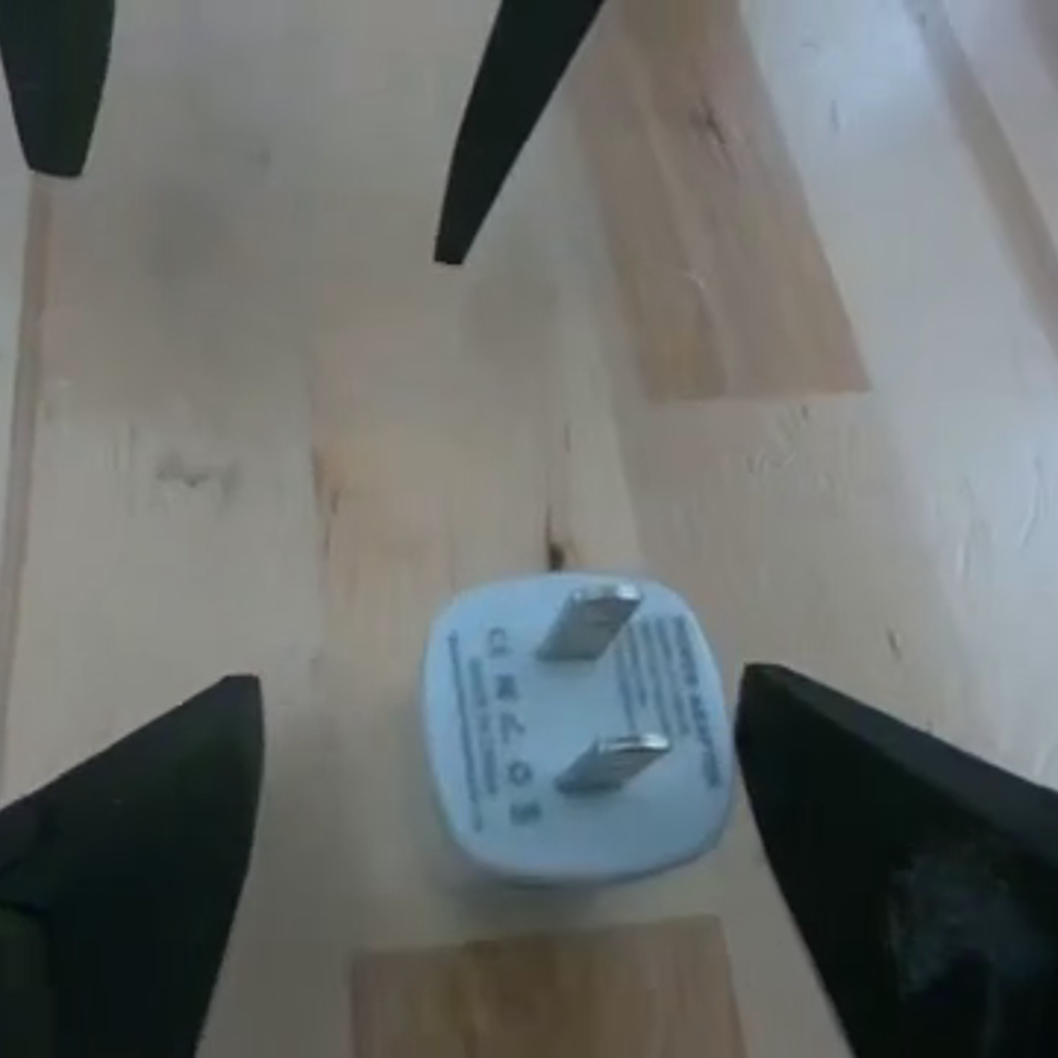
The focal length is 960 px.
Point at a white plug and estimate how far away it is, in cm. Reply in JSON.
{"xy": [577, 721], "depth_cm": 9.2}
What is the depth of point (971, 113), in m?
0.180
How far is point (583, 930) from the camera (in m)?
0.116
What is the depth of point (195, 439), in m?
0.141
